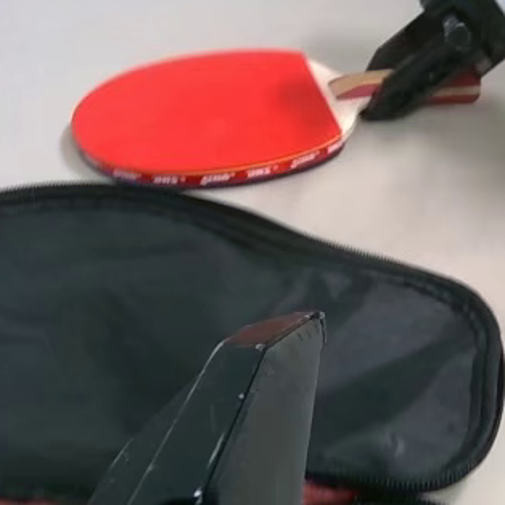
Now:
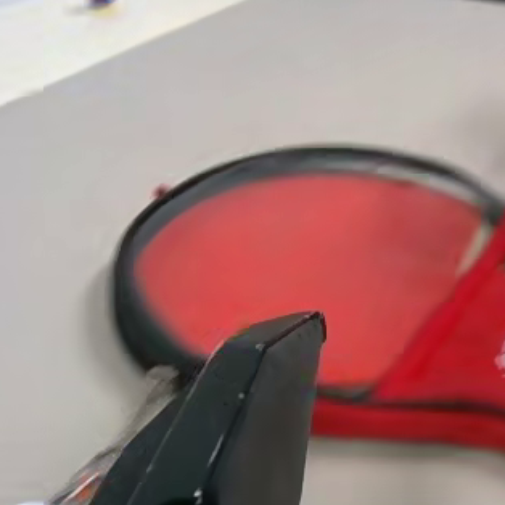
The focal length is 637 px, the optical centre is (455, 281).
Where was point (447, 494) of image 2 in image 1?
out of view
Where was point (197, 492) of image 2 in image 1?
on the gripper
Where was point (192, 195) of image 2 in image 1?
out of view
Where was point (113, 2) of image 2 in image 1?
out of view
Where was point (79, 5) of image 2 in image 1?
out of view
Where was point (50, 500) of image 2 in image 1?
out of view
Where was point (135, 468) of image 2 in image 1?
on the gripper
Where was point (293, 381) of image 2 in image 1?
on the gripper
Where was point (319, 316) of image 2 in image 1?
on the gripper
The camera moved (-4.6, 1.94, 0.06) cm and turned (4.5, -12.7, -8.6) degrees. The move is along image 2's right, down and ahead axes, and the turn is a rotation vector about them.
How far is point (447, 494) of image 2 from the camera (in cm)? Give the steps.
Match in image 1: out of view, so can't triangulate
Estimated depth: about 20.3 cm
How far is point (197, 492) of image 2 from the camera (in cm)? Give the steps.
Match in image 1: it moves with the camera, so can't triangulate
Estimated depth: about 5.8 cm
